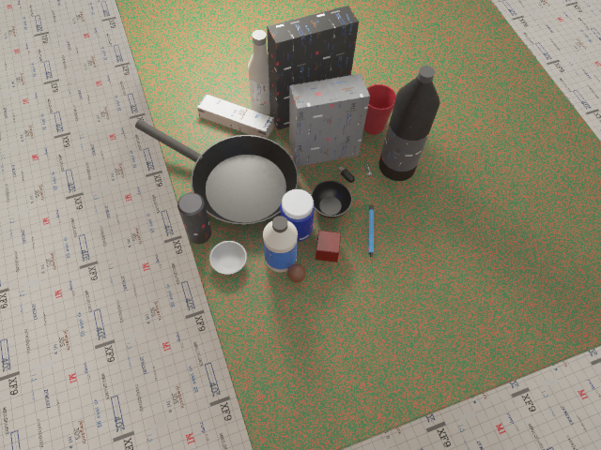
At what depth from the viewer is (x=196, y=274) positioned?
2.163 meters

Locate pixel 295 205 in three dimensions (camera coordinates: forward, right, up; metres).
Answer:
(1.104, -0.011, 0.039)

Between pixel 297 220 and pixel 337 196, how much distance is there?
0.173 m

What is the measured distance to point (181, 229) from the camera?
2258 mm

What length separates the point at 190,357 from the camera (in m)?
2.004

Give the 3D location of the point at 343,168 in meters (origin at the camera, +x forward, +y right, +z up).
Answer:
(1.271, 0.100, 0.133)

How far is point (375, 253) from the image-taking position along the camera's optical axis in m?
1.185

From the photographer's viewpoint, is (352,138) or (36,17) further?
(36,17)

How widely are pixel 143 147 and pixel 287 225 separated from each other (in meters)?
1.607

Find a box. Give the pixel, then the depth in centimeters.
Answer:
[235,116], 131.1 centimeters

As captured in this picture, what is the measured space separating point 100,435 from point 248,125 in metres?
1.253

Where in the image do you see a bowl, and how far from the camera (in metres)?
[331,199], 1.243 metres

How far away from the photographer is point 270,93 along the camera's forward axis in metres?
1.278

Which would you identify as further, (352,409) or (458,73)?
(458,73)

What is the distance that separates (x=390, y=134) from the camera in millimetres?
1168

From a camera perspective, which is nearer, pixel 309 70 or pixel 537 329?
pixel 537 329

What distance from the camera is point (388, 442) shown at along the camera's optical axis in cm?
187.9

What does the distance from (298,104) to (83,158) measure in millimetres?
1621

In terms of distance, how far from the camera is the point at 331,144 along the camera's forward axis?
124.4 cm
